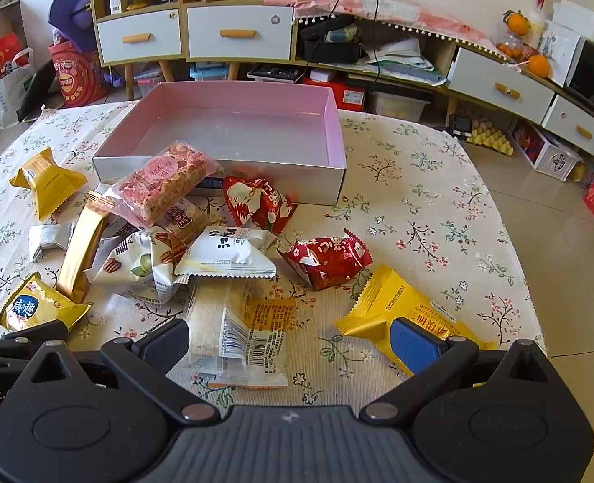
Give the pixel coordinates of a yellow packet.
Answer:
(396,311)

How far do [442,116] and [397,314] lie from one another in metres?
1.21

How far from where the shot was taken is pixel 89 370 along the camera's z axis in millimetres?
70

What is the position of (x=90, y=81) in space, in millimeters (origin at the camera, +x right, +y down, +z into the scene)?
(-916, -724, 1031)

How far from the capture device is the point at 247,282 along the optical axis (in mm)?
210

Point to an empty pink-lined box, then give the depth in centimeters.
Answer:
(228,167), 26.5 centimeters

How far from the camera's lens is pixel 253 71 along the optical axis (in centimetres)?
99.6

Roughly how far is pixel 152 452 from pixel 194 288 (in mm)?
164

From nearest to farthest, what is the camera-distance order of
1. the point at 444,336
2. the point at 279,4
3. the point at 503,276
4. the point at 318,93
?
the point at 444,336 → the point at 503,276 → the point at 318,93 → the point at 279,4

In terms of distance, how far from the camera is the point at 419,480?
0.112 feet

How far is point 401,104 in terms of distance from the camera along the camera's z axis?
1.04 meters

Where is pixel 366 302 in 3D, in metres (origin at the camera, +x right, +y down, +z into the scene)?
(0.048, 0.042, 0.210)

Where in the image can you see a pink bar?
[166, 179]

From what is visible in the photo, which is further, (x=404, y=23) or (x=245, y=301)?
(x=404, y=23)

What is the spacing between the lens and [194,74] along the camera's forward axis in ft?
3.35

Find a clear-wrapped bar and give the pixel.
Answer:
(241,332)

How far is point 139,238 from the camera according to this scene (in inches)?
7.51

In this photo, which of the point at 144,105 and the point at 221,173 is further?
the point at 144,105

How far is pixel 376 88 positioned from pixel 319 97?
726 mm

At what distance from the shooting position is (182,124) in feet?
1.25

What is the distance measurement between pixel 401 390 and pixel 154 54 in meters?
1.24
